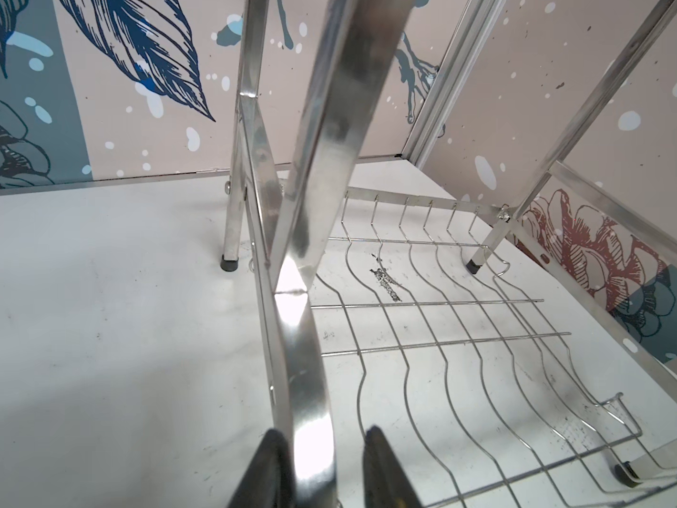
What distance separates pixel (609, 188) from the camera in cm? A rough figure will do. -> ~48 cm.
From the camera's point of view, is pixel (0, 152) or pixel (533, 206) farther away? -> Pixel (533, 206).
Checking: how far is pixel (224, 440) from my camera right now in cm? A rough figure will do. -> ~20 cm.
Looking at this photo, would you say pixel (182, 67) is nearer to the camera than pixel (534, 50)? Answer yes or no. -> Yes.
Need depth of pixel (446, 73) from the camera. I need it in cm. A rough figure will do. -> ~60 cm.
